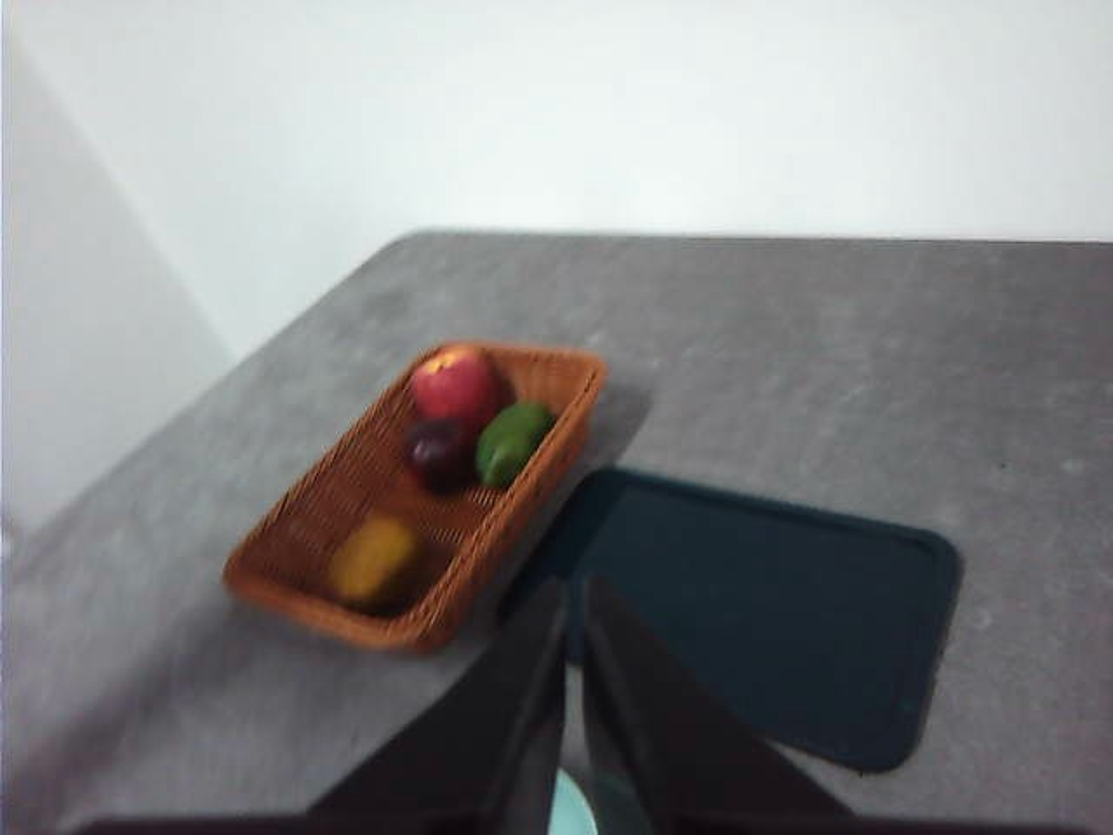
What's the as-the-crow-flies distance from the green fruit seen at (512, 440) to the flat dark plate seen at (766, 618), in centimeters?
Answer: 22.1 cm.
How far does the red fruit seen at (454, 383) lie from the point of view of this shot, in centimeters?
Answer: 63.8 cm.
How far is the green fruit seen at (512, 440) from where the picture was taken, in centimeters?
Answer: 58.6 cm.
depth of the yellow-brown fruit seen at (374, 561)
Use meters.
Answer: 0.526 m.
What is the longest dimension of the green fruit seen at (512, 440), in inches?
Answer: 2.9 in.
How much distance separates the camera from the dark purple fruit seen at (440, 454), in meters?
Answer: 0.600 m.
